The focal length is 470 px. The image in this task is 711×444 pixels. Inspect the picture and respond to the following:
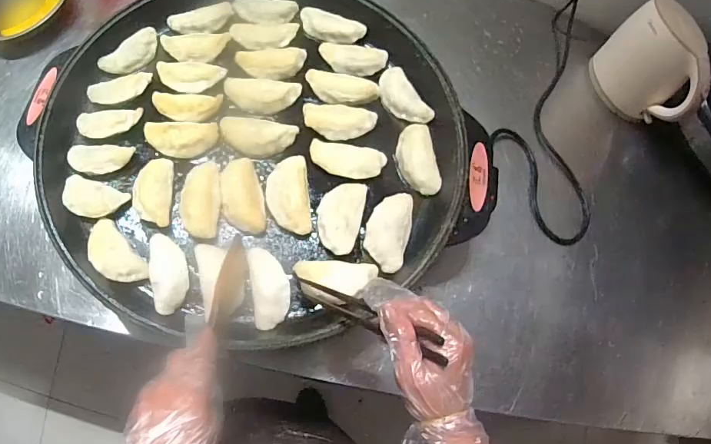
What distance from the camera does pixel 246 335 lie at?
49.8 centimetres

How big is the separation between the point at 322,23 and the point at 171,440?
0.586m

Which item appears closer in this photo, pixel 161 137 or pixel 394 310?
pixel 394 310

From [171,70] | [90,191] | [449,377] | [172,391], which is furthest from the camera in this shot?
[171,70]

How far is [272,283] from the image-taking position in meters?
0.514

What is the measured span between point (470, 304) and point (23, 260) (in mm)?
635

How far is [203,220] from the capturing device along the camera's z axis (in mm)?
534

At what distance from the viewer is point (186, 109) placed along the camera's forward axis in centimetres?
57.9

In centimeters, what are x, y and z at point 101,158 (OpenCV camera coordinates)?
(-31.5, -8.9, 53.4)

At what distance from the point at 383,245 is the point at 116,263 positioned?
318 millimetres

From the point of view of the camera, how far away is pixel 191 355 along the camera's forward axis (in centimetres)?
36.6

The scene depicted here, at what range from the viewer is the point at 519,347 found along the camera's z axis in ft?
2.094

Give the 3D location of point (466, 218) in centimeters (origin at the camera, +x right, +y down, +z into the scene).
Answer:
(13.7, -0.7, 57.0)

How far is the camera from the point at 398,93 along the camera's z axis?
0.638 metres

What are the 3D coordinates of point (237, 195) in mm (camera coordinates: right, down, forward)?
(-142, -34, 560)

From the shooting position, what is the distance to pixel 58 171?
0.510 m

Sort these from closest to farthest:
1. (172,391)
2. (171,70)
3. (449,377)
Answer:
(172,391) < (449,377) < (171,70)

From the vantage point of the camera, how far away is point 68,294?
53.9cm

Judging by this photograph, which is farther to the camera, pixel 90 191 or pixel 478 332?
pixel 478 332

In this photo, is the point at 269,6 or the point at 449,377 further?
the point at 269,6

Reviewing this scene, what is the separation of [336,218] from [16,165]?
483mm

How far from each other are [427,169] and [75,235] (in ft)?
1.477

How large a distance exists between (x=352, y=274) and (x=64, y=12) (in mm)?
674
